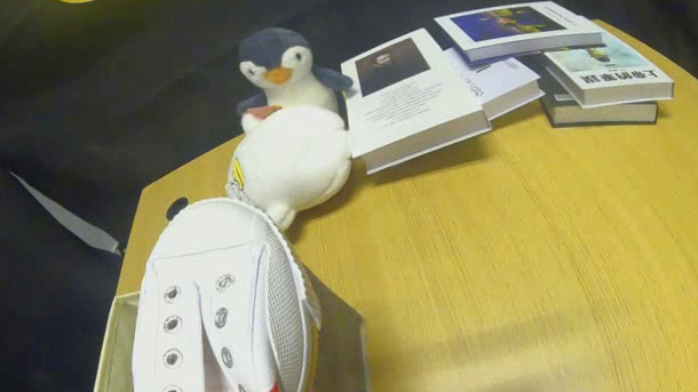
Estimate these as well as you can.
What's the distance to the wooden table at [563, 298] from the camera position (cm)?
30.6
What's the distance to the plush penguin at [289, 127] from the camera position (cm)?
46.4
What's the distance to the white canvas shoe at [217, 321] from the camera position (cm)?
13.4
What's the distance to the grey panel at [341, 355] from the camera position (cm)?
27.6
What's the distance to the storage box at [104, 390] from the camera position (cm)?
22.1
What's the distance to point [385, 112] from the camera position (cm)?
47.3
